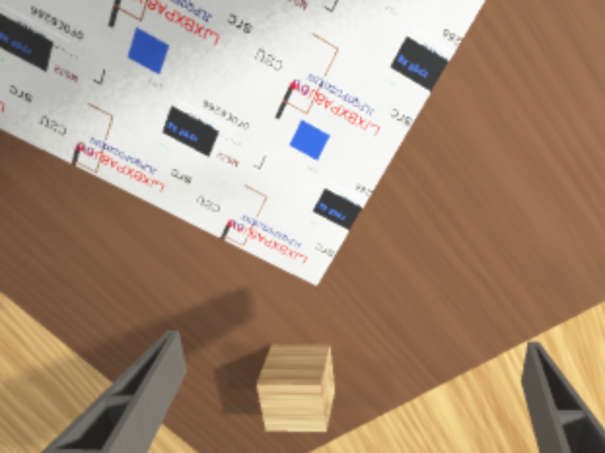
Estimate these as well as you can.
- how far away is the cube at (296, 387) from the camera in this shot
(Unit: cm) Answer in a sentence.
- The cube at (296, 387) is at a depth of 25.9 cm.
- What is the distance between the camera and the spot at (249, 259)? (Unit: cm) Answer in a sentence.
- The distance from the camera to the spot at (249, 259) is 26.9 cm.
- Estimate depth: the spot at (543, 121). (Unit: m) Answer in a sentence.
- The spot at (543, 121) sits 0.217 m from the camera.
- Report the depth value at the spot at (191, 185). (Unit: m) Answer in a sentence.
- From where the picture was taken, the spot at (191, 185) is about 0.258 m away.
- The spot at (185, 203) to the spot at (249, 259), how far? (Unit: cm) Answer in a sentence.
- The direct distance between the spot at (185, 203) and the spot at (249, 259) works out to 3.7 cm.
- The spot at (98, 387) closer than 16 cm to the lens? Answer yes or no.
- No
